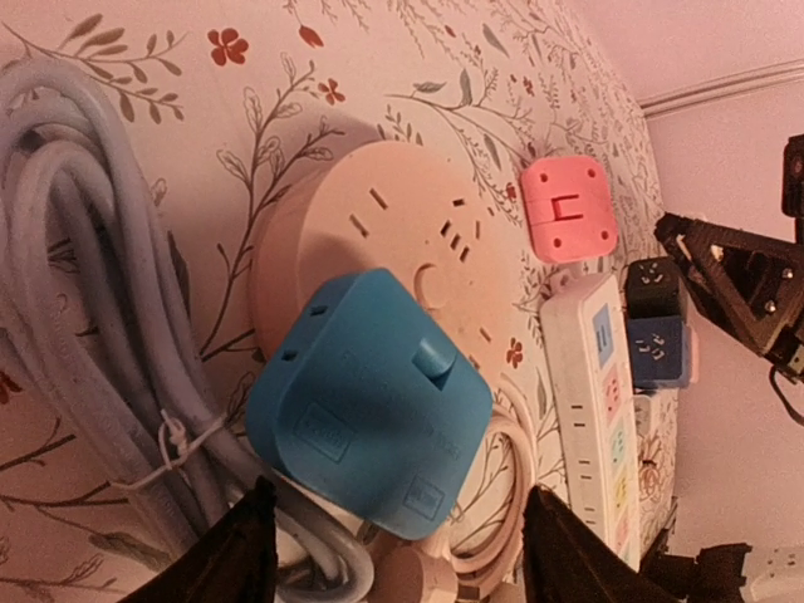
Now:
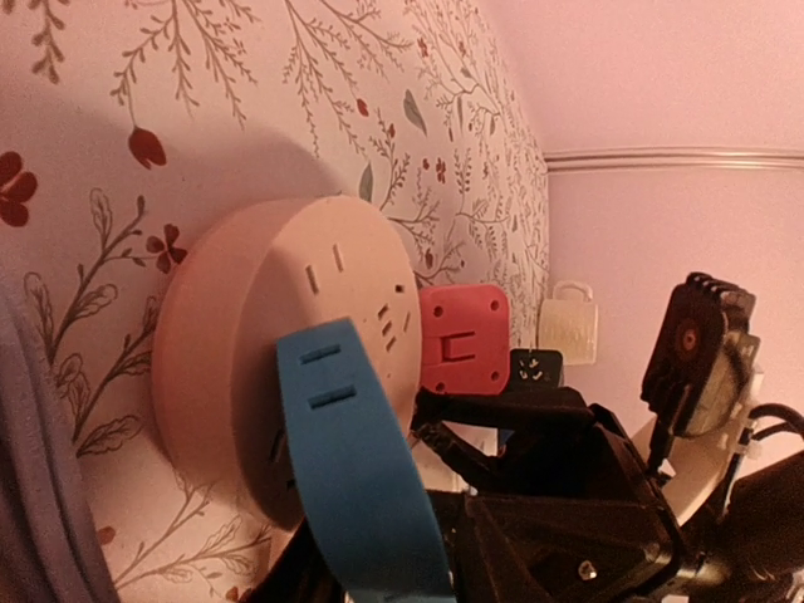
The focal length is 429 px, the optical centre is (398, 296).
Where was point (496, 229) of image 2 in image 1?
[595, 148]
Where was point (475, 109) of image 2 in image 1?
[551, 46]
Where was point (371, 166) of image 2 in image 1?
[466, 71]
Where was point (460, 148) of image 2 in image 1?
[543, 73]
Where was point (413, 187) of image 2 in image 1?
[506, 93]
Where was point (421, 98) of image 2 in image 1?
[497, 30]
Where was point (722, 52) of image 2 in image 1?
out of view
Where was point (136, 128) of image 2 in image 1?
[302, 26]
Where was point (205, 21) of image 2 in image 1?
out of view
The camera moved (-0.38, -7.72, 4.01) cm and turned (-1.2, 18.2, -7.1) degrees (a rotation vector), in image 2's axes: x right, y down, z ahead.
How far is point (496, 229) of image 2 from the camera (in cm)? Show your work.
Match in image 1: (595, 148)
Lens distortion: too large to triangulate
Depth ≈ 38.4 cm
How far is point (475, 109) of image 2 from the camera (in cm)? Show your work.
Match in image 1: (551, 46)
Lens distortion: too large to triangulate
Depth ≈ 33.2 cm
